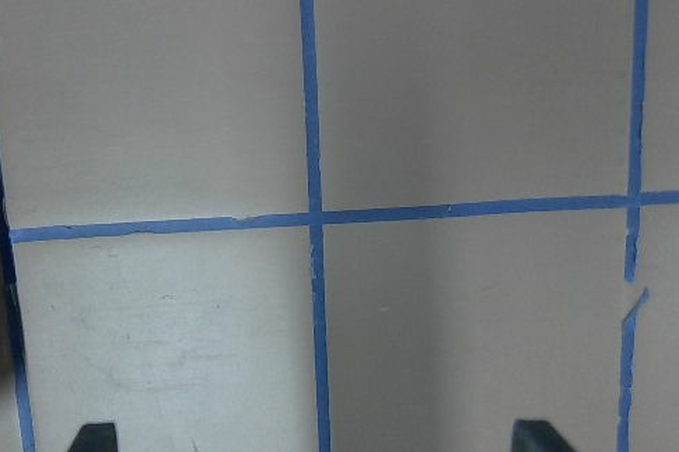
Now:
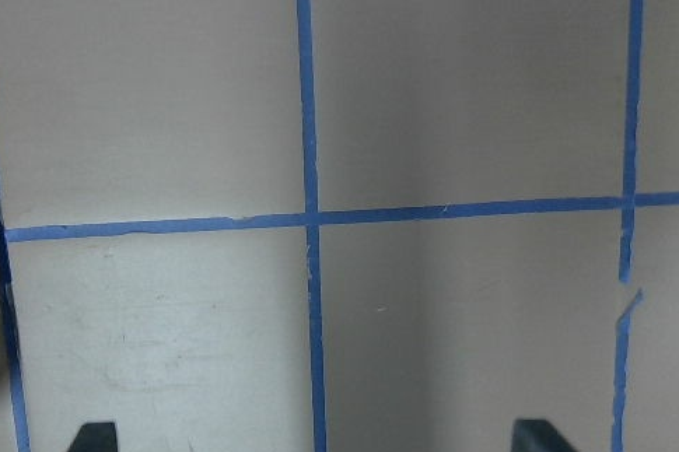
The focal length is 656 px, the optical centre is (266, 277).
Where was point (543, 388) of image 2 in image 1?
[549, 387]
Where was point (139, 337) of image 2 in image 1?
[143, 337]
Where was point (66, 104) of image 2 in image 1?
[70, 104]
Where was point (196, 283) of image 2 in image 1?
[200, 283]
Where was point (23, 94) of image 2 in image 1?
[27, 95]
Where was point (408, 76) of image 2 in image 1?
[411, 75]
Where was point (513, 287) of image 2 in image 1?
[517, 286]
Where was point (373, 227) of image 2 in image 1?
[377, 226]
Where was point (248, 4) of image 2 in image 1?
[251, 4]
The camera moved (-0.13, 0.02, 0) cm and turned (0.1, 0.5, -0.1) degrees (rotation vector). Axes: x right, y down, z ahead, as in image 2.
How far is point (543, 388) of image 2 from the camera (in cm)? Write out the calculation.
In image 1: (549, 387)
Lens distortion: small
Without the rotation = (549, 387) rotated by (-0.1, -0.5, 0.1) degrees = (542, 388)
Shift in x = 542 - 543 = -1 px, too small to triangulate
Estimated depth ≈ 51.1 cm
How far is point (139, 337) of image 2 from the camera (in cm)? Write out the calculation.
In image 1: (143, 337)
Lens distortion: small
Without the rotation = (143, 337) rotated by (-0.1, -0.5, 0.1) degrees = (137, 338)
Shift in x = 137 - 139 = -2 px, too small to triangulate
Estimated depth ≈ 50.6 cm
